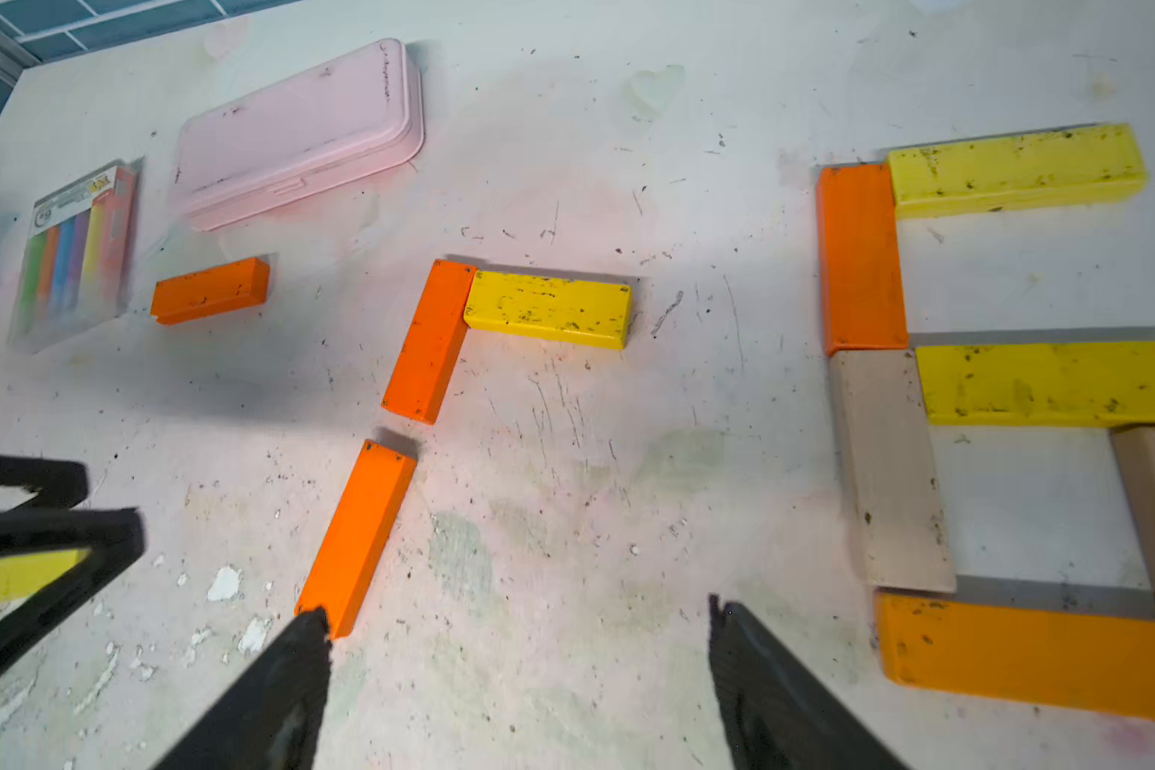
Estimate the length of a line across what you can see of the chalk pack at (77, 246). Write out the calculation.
Real size ~ 13.9 cm
Edges: (64, 338), (89, 173)
Apparent size = sqrt((89 - 64)**2 + (338 - 173)**2) = 167 px
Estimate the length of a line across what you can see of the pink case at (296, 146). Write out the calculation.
Real size ~ 8.9 cm
Edges: (271, 84), (316, 193)
Apparent size = sqrt((316 - 271)**2 + (193 - 84)**2) = 118 px
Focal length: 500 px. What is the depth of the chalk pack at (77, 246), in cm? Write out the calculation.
Depth = focal length * real size / apparent size = 500 * 13.9 / 167 = 41.6 cm
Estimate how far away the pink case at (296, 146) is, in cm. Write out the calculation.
Depth = focal length * real size / apparent size = 500 * 8.9 / 118 = 37.7 cm
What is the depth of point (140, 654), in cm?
29.4
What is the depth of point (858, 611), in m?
0.201
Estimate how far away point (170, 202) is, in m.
0.373
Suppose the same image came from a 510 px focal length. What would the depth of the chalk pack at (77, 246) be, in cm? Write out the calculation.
Depth = focal length * real size / apparent size = 510 * 13.9 / 167 = 42.4 cm
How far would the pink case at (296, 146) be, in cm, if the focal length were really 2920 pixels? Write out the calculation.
Depth = focal length * real size / apparent size = 2920 * 8.9 / 118 = 220.2 cm
